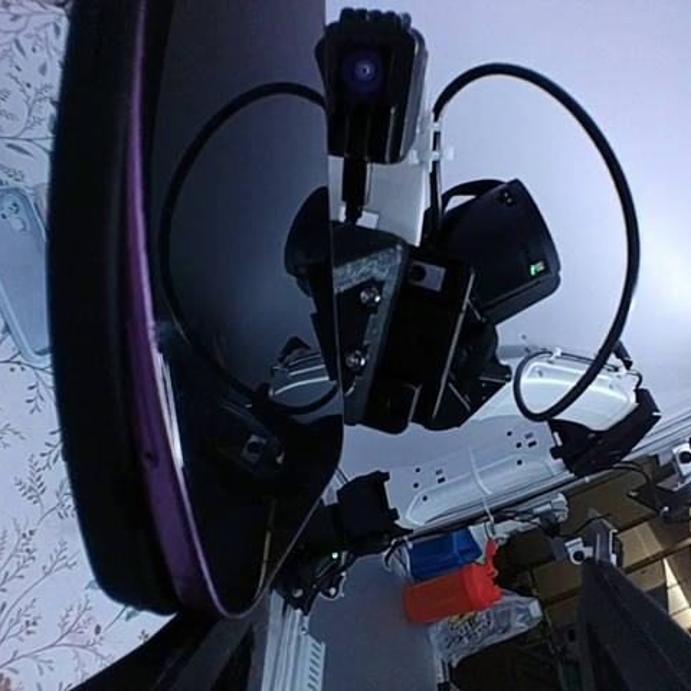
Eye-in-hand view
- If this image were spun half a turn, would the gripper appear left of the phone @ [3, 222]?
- Yes.
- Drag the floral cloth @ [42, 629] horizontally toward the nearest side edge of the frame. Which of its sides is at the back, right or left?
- Right.
